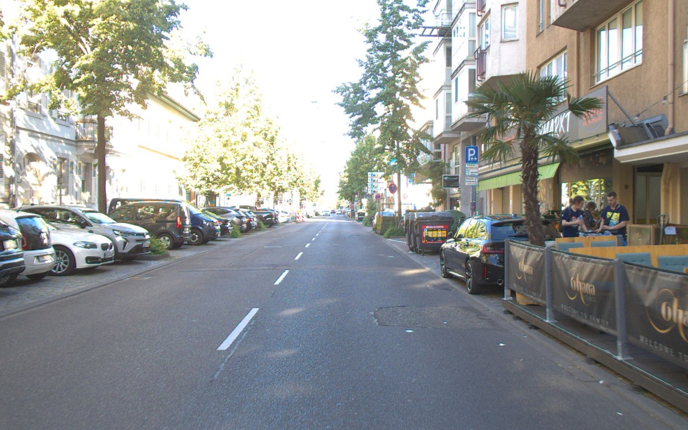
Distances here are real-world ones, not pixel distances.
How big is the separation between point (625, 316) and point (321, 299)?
19.3 ft

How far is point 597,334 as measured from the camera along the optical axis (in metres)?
6.89

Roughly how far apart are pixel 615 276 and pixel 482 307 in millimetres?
4480

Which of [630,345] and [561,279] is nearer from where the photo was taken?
[630,345]

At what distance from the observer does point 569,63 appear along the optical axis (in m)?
19.8

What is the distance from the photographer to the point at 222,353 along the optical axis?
22.3 ft

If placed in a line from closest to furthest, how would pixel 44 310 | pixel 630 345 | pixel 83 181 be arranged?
pixel 630 345
pixel 44 310
pixel 83 181

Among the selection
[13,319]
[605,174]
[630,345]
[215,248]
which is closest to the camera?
[630,345]

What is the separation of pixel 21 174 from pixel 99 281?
13.2 metres

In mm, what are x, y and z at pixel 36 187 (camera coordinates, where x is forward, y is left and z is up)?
(25744, 12773, 1107)

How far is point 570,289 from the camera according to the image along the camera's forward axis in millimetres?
7248

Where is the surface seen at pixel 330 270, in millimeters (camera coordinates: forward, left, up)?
(15955, 338, -1366)

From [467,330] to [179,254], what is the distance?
15.7 m

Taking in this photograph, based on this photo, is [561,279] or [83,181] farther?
[83,181]

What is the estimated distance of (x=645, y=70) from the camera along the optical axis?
1489cm

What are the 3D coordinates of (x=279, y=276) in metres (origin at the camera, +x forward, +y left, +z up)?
(14.52, 1.52, -1.38)

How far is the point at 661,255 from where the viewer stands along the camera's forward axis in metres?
7.29

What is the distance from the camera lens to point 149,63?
64.5 ft

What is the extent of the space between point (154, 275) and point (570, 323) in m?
10.8

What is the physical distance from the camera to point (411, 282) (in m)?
13.8

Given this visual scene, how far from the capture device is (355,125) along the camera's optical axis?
35.7 metres

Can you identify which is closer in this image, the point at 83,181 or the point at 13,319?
the point at 13,319

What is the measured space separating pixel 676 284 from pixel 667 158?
29.9 feet
